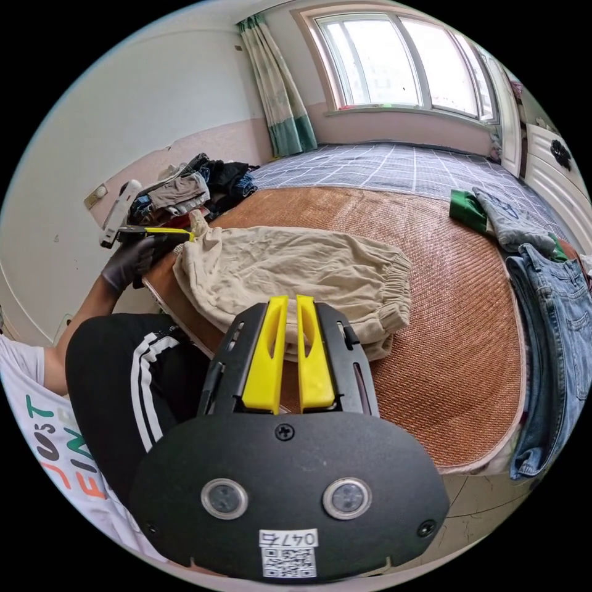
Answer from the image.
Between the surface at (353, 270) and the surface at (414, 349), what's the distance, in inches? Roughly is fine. roughly 5 inches
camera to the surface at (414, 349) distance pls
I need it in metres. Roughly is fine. I'd estimate 0.18 metres.
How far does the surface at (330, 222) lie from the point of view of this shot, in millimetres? Its depth is about 390 millimetres.
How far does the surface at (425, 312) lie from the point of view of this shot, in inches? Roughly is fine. Close to 8 inches.
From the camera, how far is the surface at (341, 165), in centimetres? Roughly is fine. I'd estimate 73 centimetres.
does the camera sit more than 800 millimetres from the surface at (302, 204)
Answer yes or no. no
